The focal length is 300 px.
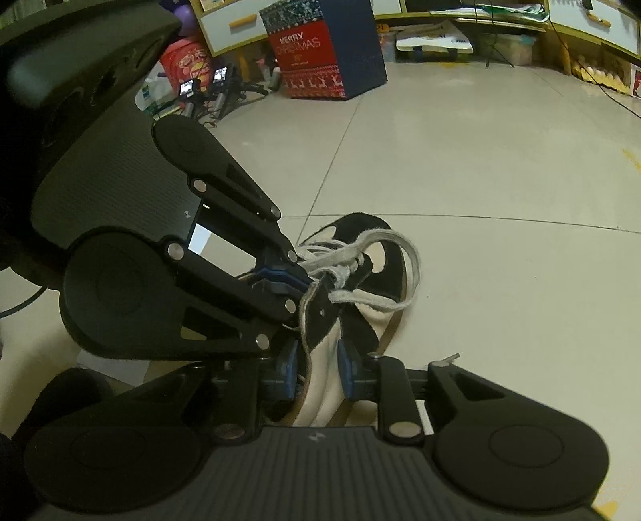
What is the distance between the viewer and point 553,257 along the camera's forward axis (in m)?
0.225

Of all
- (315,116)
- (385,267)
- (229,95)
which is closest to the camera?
(385,267)

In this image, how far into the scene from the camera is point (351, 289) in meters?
0.187

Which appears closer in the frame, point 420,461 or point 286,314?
point 420,461

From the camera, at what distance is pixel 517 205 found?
0.921 ft

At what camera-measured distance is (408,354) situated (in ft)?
0.697

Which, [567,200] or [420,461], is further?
[567,200]

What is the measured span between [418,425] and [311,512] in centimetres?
3.4

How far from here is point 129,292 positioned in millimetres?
83

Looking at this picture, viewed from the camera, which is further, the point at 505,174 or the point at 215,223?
the point at 505,174

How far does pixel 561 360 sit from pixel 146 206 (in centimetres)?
28.3

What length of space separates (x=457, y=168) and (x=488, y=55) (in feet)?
2.864

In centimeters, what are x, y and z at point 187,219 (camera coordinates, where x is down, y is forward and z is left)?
(-2.2, 11.3, 5.2)

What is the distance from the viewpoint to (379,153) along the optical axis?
0.416m

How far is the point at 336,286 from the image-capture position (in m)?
0.181

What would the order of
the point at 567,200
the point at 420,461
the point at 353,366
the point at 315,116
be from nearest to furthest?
the point at 420,461
the point at 353,366
the point at 567,200
the point at 315,116

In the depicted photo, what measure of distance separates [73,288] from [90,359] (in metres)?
0.319

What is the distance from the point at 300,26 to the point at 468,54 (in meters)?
0.670

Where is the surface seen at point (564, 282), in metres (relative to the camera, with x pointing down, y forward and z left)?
(0.010, 0.206, -0.232)

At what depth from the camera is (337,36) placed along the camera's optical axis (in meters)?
0.514

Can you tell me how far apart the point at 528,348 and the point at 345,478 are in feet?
0.713

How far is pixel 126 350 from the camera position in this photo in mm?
75

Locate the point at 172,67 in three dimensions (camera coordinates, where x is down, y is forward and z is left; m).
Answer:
(-0.950, 1.021, 0.667)
